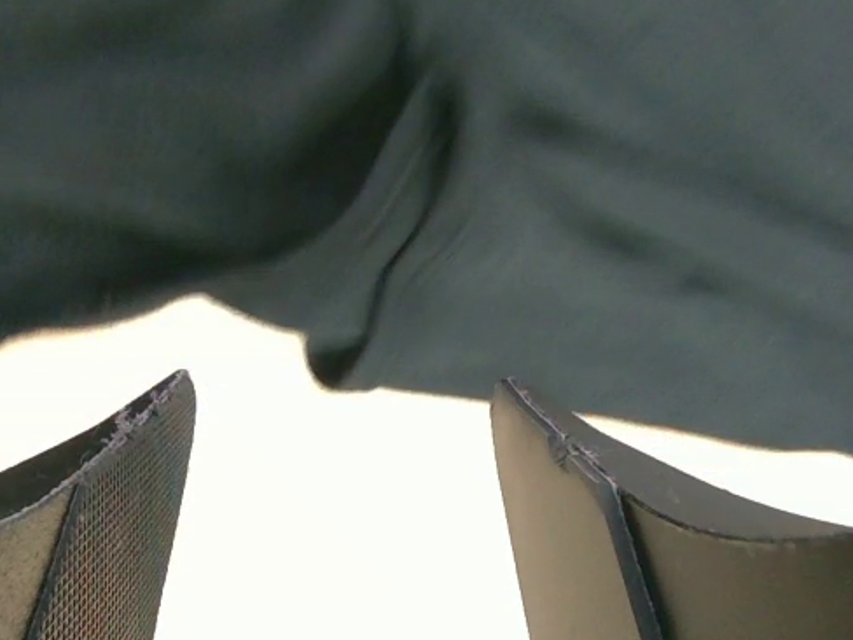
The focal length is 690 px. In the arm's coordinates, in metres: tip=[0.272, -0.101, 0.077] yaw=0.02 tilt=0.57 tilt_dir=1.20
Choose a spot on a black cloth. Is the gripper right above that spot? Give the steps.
Black cloth: at (554, 133)
Going straight down, the gripper lands at: (300, 293)
Gap right in the picture ≈ 0.078 m
Gap up in the picture ≈ 0.045 m
Picture right, in the arm's axes = (cos(yaw), sin(yaw)) = (cos(0.02), sin(0.02)) = (1.000, 0.020)
Picture up, in the arm's axes = (-sin(yaw), cos(yaw)) = (-0.020, 1.000)
Move = gap right × picture right + gap up × picture up = 0.078 × (1.000, 0.020) + 0.045 × (-0.020, 1.000) = (0.077, 0.047) m
Goal = tip + move = (0.272, -0.101) + (0.077, 0.047) = (0.349, -0.054) m
Length of the move = √(0.077² + 0.047²) = 0.090 m
Lined up (within 0.02 m)? 0.090 ≥ 0.02, so no
